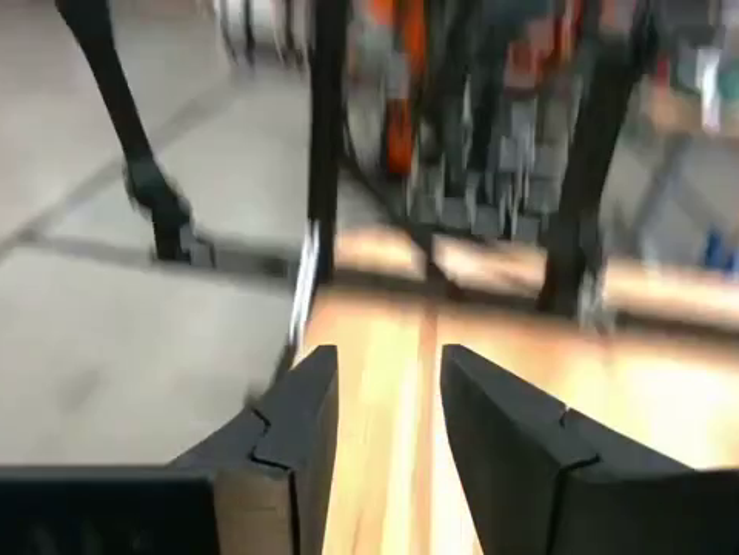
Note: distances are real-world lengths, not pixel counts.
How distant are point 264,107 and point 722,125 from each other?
3.047m

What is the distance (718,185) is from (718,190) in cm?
7.4

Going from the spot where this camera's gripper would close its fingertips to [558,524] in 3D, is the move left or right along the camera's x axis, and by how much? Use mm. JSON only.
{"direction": "right", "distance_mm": 18}

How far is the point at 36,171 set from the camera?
107.66 inches

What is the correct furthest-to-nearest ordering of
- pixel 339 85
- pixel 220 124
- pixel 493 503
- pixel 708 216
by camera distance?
pixel 220 124
pixel 708 216
pixel 339 85
pixel 493 503

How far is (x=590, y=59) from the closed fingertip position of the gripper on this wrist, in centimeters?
53.9

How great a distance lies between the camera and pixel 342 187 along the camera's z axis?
2.458 ft

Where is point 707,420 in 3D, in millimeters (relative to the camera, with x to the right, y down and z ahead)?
(428, 181, 648)

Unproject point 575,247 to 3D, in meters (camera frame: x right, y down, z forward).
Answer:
(0.271, -0.040, 0.671)

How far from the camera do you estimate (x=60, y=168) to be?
2798 mm

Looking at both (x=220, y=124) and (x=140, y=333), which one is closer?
(x=140, y=333)

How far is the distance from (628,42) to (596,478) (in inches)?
22.26

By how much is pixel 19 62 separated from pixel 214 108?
6.224 feet

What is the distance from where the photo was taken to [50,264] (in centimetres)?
208.8

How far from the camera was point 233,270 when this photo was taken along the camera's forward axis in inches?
30.39

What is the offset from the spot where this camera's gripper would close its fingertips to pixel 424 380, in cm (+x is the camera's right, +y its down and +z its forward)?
(6.6, 11.4, 54.0)

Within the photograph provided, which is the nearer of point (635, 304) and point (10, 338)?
point (635, 304)

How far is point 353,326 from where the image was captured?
72.2 centimetres

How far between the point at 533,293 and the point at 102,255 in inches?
79.91

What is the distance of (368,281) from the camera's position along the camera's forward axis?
78.6 centimetres

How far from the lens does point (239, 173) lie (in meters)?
2.976

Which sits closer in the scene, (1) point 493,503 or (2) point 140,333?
(1) point 493,503

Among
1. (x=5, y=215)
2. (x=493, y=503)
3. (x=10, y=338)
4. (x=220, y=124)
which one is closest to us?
(x=493, y=503)

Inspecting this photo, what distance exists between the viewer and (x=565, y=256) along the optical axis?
2.254ft

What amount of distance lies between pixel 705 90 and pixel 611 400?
1.976m

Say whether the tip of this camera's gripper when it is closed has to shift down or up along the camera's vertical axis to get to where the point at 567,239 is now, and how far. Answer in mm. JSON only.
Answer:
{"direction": "up", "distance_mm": 69}

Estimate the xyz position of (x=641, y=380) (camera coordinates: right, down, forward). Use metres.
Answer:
(0.370, 0.140, 0.695)
